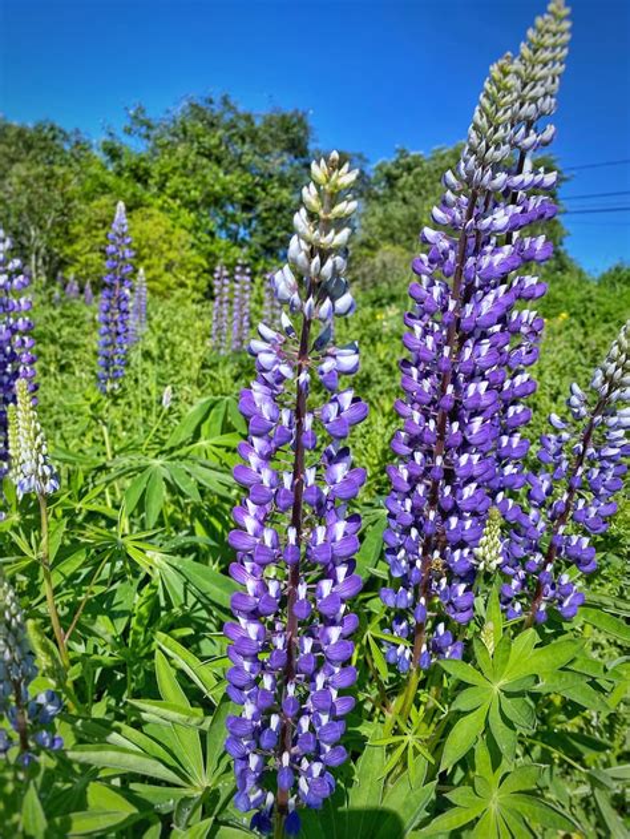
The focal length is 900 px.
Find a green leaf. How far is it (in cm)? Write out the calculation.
Location: (124, 762)
Endpoints: (69, 749), (181, 779)
Apparent size = √((181 - 69)² + (779 - 749)²) = 116 px
True size ≈ 7.8 cm
Depth = focal length · true size / apparent size = 900 · 7.8 / 116 = 60.5 cm
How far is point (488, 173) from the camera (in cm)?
72.0
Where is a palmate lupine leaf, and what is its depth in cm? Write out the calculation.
Location: (501, 690)
Endpoints: (441, 769), (560, 640)
Apparent size = √((560 - 441)² + (769 - 640)²) = 176 px
True size ≈ 13.3 cm
Depth = focal length · true size / apparent size = 900 · 13.3 / 176 = 68.0 cm
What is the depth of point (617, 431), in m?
0.80
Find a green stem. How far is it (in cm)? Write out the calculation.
Location: (51, 583)
Endpoints: (39, 493), (67, 670)
Apparent size = √((67 - 39)² + (670 - 493)²) = 179 px
True size ≈ 15.0 cm
Depth = focal length · true size / apparent size = 900 · 15.0 / 179 = 75.4 cm
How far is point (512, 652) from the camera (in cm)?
69.9
